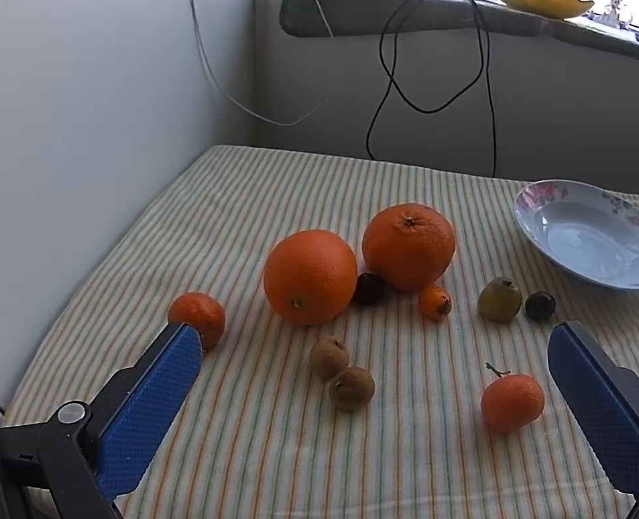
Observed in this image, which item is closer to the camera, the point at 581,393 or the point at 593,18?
the point at 581,393

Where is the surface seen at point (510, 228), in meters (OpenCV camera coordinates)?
(0.193, -0.028, 0.385)

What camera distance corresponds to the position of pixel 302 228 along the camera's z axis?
1.282 ft

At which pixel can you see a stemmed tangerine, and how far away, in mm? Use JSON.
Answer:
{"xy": [512, 401], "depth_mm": 206}

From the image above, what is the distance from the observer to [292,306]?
0.882ft

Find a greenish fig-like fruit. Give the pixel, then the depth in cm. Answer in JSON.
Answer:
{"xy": [499, 299], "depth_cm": 28.3}

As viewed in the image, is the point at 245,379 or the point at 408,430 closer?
the point at 408,430

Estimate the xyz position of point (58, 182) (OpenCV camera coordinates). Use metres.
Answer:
(-0.215, -0.054, 0.283)

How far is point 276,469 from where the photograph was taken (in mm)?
210

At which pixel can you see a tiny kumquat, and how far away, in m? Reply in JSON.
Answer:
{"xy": [436, 301], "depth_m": 0.289}

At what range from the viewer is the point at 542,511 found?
0.174 m

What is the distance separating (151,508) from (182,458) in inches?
1.49

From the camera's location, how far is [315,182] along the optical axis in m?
0.451

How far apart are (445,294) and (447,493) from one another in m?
0.146

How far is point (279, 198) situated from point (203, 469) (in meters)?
0.287

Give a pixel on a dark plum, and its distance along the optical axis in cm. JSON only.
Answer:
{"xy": [369, 288], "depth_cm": 31.1}

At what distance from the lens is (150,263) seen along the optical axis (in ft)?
1.125

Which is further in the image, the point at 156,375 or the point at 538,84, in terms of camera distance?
the point at 538,84

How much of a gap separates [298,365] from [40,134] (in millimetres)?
255

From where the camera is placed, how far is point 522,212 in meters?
0.362

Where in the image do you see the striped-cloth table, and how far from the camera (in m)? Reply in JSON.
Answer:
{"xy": [450, 483], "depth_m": 0.198}

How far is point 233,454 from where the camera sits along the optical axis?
21.7 cm
